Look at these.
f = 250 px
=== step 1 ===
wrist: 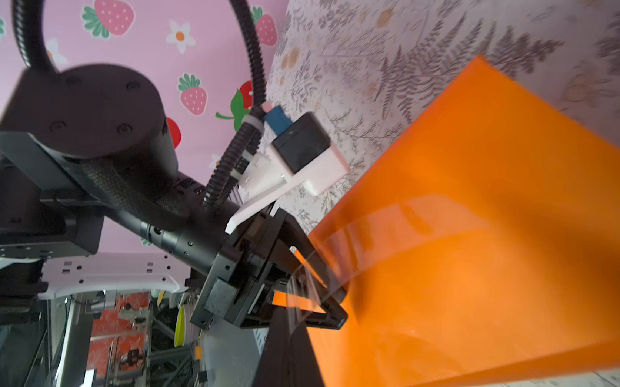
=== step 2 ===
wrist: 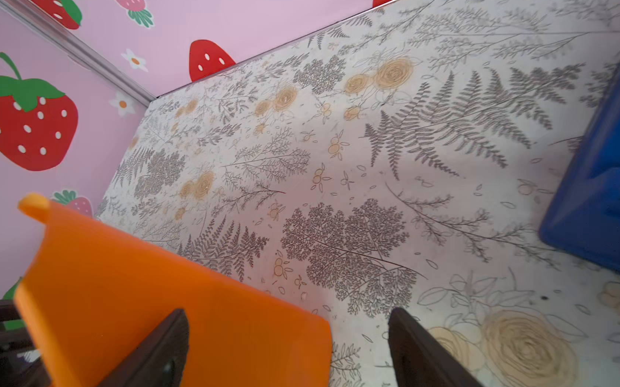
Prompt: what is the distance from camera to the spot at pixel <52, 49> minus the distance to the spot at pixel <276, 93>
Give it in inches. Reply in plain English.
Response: 5.6 inches behind.

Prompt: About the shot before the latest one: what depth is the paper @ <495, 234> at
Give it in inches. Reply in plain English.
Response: Maybe 5.1 inches.

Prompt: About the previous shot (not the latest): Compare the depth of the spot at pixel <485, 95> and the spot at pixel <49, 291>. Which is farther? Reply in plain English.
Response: The spot at pixel <49, 291> is further.

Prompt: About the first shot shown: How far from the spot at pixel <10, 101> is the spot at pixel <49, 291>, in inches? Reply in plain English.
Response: About 13.0 inches.

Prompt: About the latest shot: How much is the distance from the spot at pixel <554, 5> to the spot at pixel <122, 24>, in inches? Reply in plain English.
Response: approx 26.3 inches

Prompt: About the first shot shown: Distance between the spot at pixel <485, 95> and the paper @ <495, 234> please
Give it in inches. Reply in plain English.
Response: Approximately 2.6 inches.

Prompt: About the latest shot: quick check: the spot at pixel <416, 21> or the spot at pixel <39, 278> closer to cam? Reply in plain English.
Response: The spot at pixel <39, 278>, it seems.

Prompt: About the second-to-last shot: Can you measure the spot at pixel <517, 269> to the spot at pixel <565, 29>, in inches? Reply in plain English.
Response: Roughly 6.4 inches in a straight line.

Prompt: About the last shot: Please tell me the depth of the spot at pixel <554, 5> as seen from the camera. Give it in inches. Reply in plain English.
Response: It's roughly 8.7 inches from the lens.

